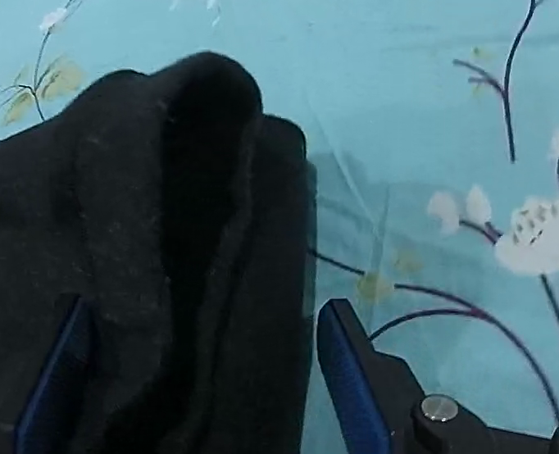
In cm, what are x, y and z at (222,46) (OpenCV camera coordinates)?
(-2.7, -9.1, 24.2)

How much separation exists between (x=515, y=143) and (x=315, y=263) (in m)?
0.065

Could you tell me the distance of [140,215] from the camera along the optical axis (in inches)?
4.38

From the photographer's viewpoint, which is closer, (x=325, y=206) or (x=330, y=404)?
(x=330, y=404)

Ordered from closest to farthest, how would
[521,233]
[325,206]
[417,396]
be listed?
[417,396] < [521,233] < [325,206]

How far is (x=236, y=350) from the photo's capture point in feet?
0.381

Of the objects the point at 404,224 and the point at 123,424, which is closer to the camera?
the point at 123,424

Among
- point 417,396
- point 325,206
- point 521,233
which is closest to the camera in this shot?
point 417,396

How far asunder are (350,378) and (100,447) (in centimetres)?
5.7

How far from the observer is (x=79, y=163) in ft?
0.403

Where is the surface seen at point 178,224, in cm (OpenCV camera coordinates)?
(-2.4, -0.1, 11.9)

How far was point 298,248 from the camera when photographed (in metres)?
0.131

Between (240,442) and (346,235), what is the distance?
0.205ft

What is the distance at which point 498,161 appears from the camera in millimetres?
127

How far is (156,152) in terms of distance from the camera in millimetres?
113

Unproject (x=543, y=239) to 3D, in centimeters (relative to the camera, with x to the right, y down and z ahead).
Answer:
(6.4, 0.4, 11.0)

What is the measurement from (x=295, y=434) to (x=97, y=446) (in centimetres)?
4.6

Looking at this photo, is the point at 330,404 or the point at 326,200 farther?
the point at 326,200

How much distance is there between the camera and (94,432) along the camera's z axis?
0.331ft

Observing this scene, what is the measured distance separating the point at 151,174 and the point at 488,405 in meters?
0.092

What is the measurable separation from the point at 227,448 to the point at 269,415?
1.2 centimetres

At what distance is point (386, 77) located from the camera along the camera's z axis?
165 mm

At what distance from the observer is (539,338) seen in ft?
0.329
